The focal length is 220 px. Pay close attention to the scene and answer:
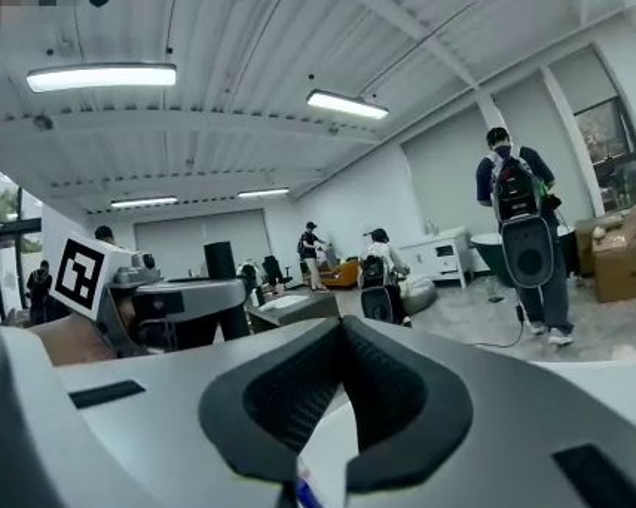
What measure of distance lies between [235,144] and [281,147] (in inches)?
31.53

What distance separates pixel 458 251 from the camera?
2.723 metres

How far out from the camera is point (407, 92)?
243.0cm

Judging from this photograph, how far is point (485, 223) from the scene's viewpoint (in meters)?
2.744

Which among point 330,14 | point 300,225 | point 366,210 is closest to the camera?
point 330,14

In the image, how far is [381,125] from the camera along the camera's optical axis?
3.376m

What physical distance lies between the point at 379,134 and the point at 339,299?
10.226ft

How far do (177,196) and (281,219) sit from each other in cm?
226.5

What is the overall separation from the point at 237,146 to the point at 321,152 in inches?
65.28

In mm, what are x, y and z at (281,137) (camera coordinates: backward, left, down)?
(-3157, 599, -1769)

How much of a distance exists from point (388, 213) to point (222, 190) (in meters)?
3.426

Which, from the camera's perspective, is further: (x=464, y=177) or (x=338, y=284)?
(x=338, y=284)

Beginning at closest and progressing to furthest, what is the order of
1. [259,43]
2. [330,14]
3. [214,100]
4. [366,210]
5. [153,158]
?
1. [330,14]
2. [259,43]
3. [214,100]
4. [153,158]
5. [366,210]

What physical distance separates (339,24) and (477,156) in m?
2.587

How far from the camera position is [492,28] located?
1.199m

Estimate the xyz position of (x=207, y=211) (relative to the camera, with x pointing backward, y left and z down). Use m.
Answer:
(-4.613, 2.402, -0.843)

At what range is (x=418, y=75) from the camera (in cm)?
205.5

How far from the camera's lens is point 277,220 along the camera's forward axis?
201.98 inches

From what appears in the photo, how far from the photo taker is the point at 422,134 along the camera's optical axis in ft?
10.293

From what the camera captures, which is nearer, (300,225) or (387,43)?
(387,43)

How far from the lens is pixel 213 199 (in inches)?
182.89

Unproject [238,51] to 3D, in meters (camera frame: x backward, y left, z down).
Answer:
(-1.412, 0.746, -1.676)

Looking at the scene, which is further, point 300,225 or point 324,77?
point 300,225
